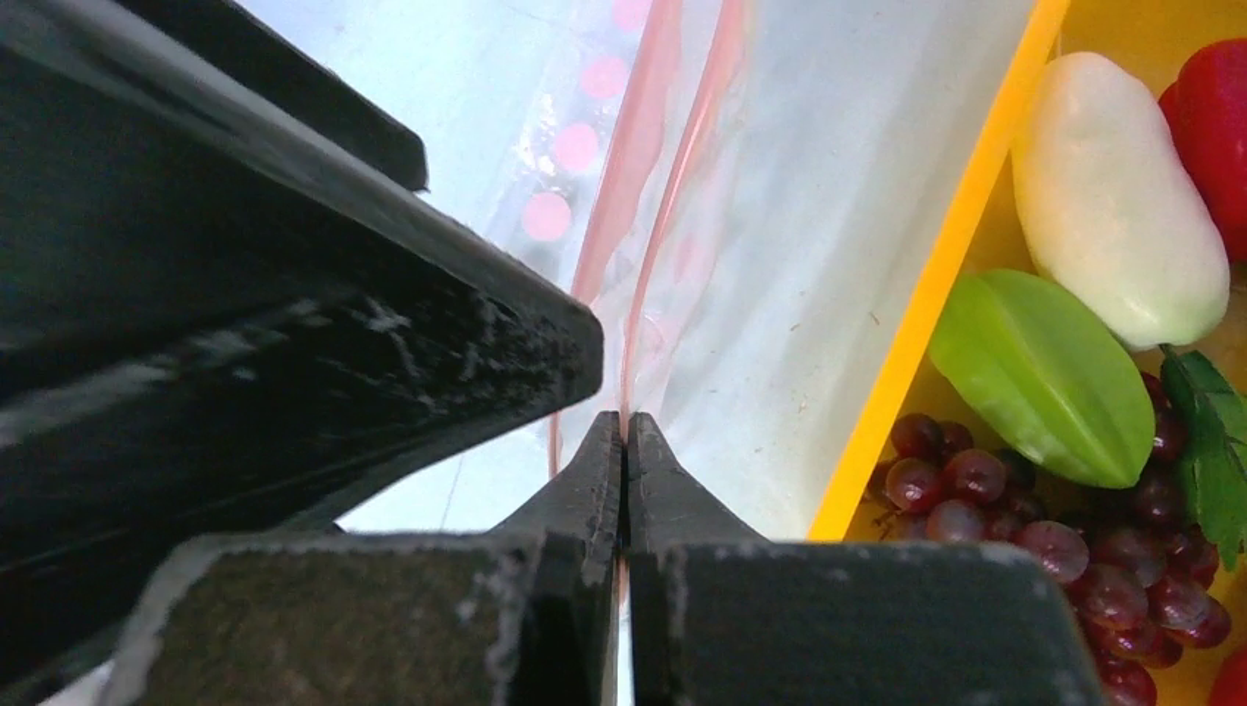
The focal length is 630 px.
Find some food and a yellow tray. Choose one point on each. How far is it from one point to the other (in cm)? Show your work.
Food: pixel (1124, 241), depth ≈ 24.0 cm
Yellow tray: pixel (1144, 33), depth ≈ 30.4 cm
Gap in the image plane ≈ 12.8 cm
Depth gap = 30.4 - 24.0 = 6.4 cm
Total distance = √(gap in the image plane² + depth gap²) = √(12.8² + 6.4²) = 14.3 cm
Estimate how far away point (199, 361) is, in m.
0.057
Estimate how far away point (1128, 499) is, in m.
0.236
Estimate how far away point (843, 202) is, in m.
0.320
